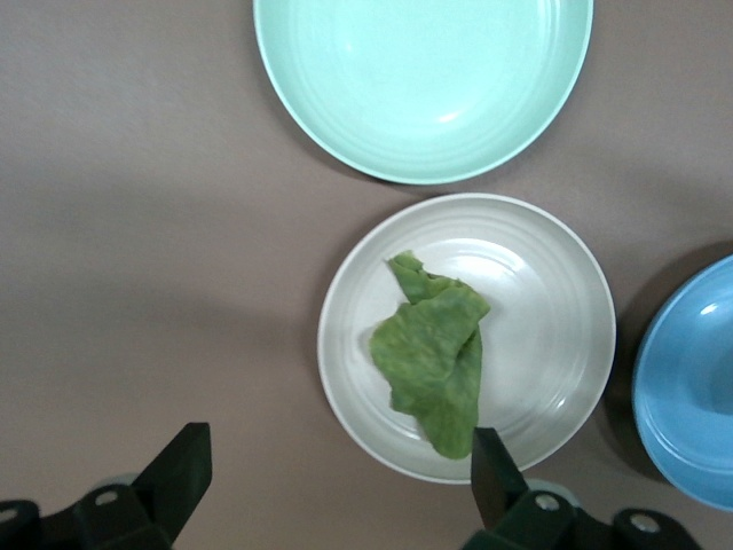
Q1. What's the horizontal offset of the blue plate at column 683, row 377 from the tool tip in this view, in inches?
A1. From here, 9.5 in to the right.

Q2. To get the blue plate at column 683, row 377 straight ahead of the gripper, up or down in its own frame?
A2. It's down in the gripper's frame.

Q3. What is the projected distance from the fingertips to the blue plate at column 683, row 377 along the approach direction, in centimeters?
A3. About 15.9 cm along the axis.

